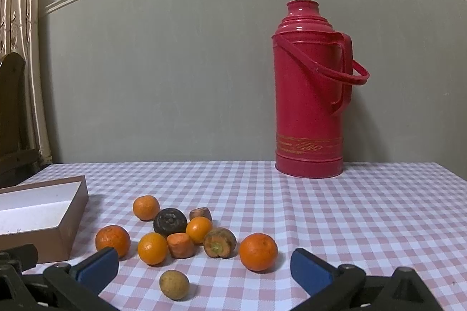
Of the dark round fruit @ (169, 221) and the small tan fruit @ (173, 282), the one in front from the camera's view is the small tan fruit.
The real width of the orange @ (258, 248) is roughly 3.8 centimeters.
From the lens, the orange @ (258, 248) is about 24.6 centimeters away.
The direct distance between the small tan fruit @ (173, 282) and the orange @ (258, 248) works out to 8.7 centimeters.
